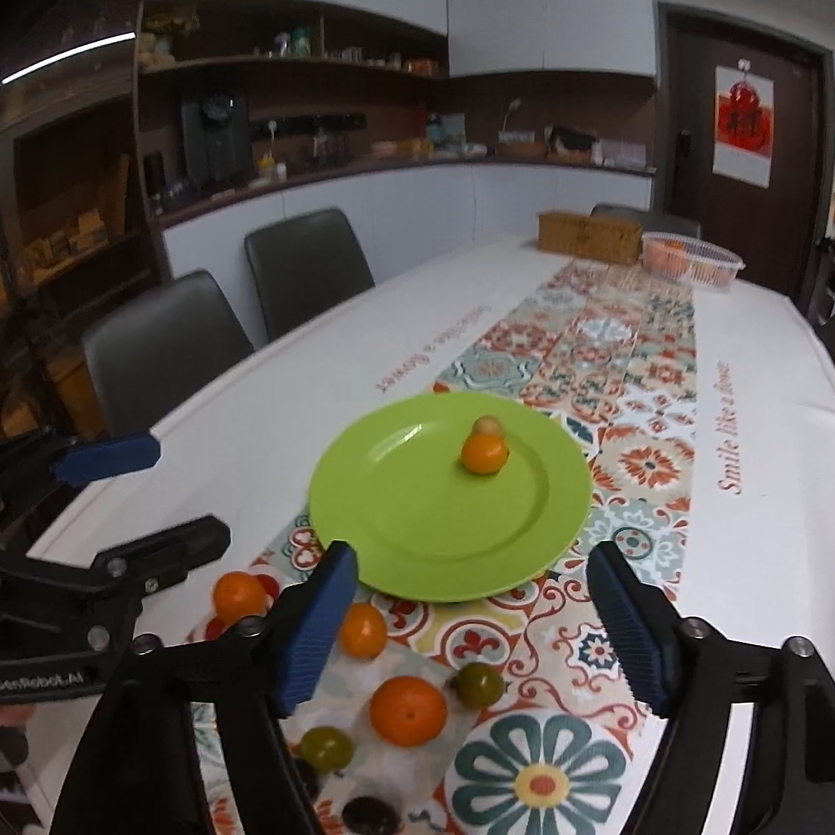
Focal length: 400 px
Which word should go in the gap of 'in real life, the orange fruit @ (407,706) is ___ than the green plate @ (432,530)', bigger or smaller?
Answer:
smaller
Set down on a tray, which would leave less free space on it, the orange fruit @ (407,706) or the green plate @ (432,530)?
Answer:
the green plate
